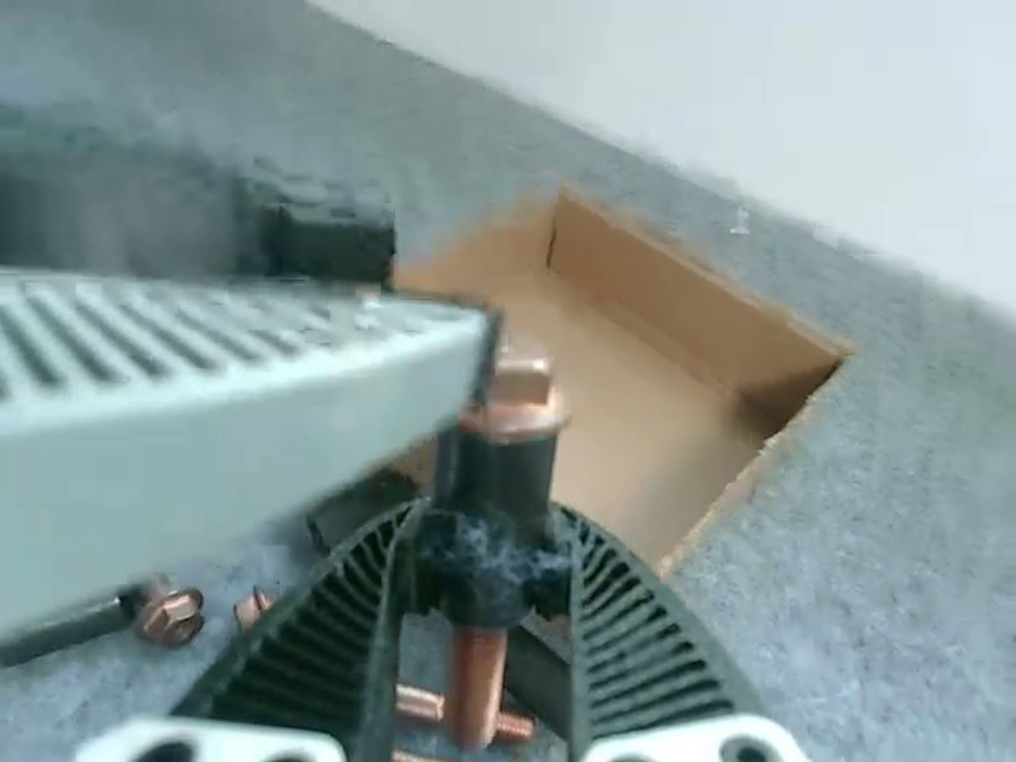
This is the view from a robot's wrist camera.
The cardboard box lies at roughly 13 inches from the camera.
